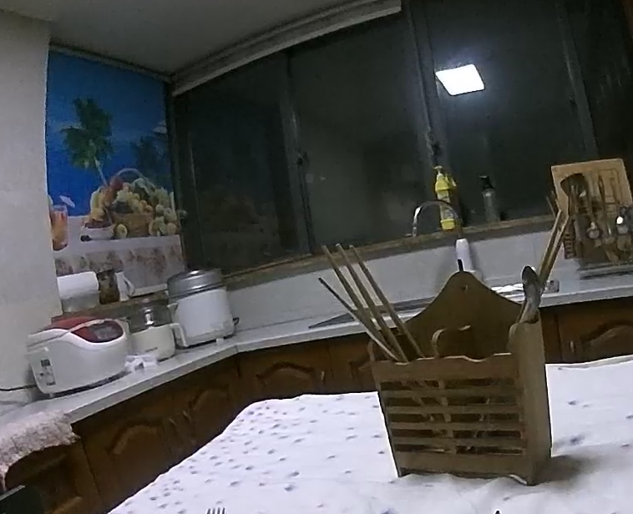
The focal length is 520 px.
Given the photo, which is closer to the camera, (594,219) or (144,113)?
(594,219)

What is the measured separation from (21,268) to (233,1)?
56.32 inches

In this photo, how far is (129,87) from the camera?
2.508m

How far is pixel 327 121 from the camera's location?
2.436 meters

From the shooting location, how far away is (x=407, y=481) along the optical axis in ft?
1.454

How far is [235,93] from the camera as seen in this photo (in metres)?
2.650

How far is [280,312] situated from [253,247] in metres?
0.415

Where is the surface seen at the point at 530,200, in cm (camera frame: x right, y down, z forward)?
(85.7, -25.6, 198.1)

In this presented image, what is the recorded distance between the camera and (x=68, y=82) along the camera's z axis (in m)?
2.119

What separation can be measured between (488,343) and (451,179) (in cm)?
171.3

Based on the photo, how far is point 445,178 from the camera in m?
2.006

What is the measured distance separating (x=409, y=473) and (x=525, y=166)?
1818 millimetres

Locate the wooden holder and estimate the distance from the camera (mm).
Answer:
[466,410], 416 mm

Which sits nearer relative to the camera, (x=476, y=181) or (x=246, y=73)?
(x=476, y=181)

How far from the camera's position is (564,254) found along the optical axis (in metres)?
1.652

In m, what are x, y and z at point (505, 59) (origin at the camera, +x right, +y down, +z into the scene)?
(0.762, -0.911, 2.061)

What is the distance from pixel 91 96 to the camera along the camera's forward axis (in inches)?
88.53

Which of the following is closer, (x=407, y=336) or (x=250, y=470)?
(x=407, y=336)
